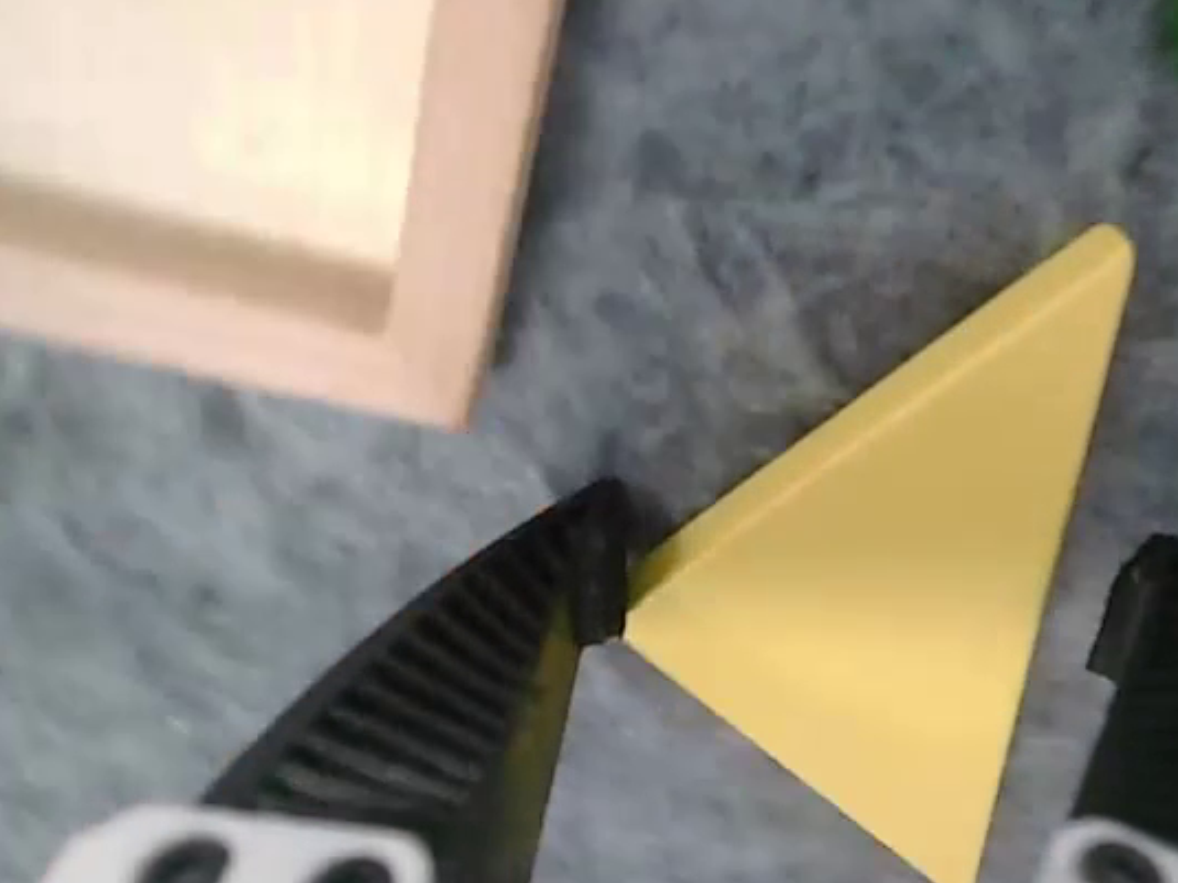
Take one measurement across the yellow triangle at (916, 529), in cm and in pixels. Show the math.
Actual size ≈ 3.5 cm
Endpoints: (743, 484), (1054, 565)
Size in the image = √((1054 - 743)² + (565 - 484)²) = 321 px
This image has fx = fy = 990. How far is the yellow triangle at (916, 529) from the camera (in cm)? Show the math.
Distance from the camera = focal length × actual size / size in the image = 990 × 3.5 / 321 = 10.8 cm
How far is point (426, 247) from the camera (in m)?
0.095
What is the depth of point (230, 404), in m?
0.113
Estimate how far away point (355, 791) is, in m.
0.080
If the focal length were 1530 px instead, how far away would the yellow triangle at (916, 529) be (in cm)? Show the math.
Distance from the camera = focal length × actual size / size in the image = 1530 × 3.5 / 321 = 16.7 cm
